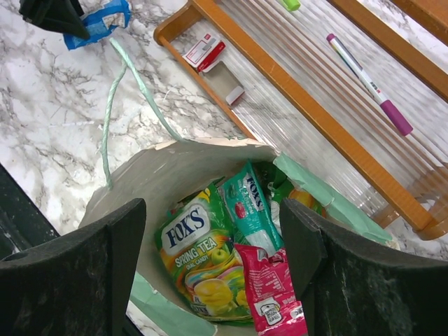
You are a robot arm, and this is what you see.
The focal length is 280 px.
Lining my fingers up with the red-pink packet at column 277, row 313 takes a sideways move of 5.4 centimeters to the right.
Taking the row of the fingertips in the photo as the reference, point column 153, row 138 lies above it.
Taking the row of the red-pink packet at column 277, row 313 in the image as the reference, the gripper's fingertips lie above it.
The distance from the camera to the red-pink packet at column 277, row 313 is 24.8 centimeters.
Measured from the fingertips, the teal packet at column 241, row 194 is 15.5 centimeters away.
